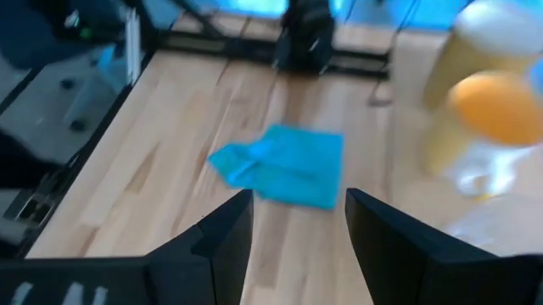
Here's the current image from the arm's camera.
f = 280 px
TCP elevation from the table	34.7 cm
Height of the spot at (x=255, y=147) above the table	2.3 cm
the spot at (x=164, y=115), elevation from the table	0.0 cm
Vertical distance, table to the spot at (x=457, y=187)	14.8 cm
